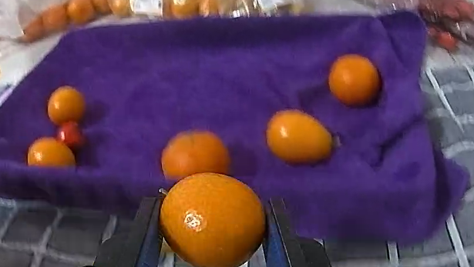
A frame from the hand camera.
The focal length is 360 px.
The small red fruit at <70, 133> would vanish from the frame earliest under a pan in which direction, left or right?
right

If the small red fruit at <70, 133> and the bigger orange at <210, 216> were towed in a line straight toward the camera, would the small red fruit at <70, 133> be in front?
no

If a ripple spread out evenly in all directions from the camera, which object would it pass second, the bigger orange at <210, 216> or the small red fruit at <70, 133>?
the small red fruit

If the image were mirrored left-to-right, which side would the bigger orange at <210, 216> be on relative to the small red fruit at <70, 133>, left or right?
left

